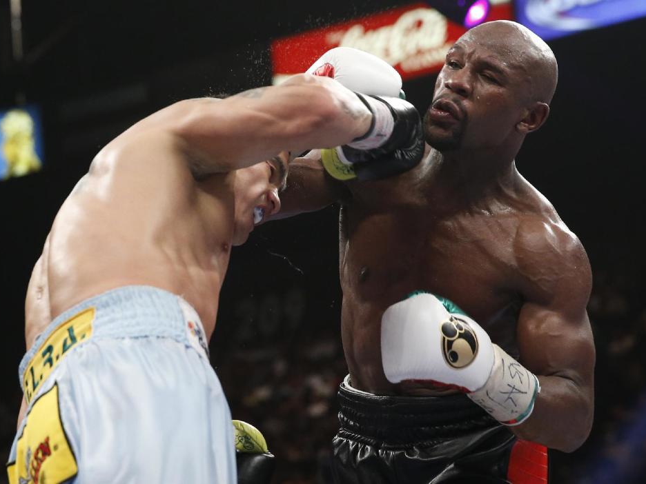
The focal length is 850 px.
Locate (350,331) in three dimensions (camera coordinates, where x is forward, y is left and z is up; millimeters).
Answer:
(2559, -85, -270)

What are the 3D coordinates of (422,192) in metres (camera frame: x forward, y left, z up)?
(2.46, -0.29, 0.15)

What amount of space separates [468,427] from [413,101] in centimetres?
305

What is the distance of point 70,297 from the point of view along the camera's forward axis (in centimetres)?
158

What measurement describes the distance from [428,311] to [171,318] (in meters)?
0.71

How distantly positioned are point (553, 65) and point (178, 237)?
54.1 inches

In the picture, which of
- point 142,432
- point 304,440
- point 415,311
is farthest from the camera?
point 304,440

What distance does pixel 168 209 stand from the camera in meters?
1.63

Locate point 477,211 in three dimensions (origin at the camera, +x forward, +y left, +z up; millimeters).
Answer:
(2443, -447, 89)

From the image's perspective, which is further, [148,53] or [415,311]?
[148,53]

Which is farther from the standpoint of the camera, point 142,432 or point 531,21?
point 531,21

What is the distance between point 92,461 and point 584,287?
143 cm

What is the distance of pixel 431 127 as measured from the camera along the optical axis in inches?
92.7

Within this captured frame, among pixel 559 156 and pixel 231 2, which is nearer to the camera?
pixel 559 156

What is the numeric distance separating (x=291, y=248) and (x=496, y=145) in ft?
12.0

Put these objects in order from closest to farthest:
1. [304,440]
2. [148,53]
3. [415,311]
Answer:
[415,311] < [304,440] < [148,53]

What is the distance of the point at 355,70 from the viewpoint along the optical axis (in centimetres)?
223

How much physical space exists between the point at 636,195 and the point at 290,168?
2.92m

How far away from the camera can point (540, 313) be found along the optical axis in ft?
7.37

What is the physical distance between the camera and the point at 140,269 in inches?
62.4

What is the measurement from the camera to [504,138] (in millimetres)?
2458

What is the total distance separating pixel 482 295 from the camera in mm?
2349

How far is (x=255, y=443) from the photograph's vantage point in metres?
2.20
